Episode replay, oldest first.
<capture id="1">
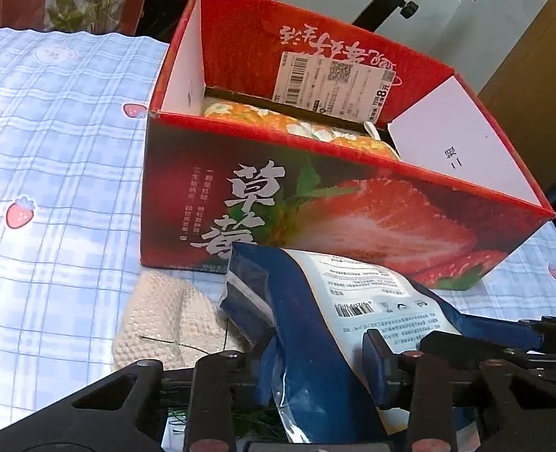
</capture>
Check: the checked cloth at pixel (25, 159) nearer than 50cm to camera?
Yes
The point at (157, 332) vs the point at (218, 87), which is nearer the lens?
point at (157, 332)
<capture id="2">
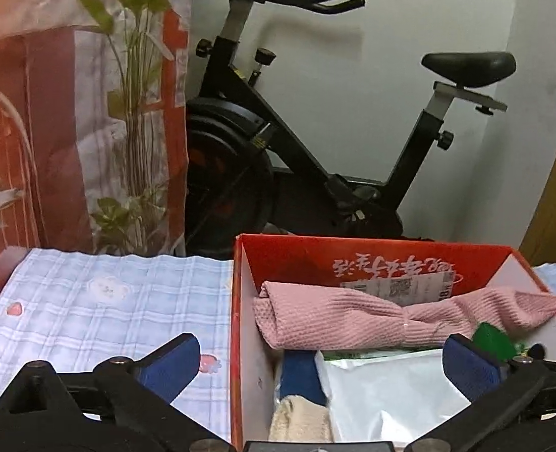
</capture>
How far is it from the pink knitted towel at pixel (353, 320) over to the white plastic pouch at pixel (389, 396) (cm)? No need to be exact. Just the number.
8
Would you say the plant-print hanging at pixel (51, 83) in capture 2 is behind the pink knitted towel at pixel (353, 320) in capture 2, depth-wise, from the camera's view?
Yes
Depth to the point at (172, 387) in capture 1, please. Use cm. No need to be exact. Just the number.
9
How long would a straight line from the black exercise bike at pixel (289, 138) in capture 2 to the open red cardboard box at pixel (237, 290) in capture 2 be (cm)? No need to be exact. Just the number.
79
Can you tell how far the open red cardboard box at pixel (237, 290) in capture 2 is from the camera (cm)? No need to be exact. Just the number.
29
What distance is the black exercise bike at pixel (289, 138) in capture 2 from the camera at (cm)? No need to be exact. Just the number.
102
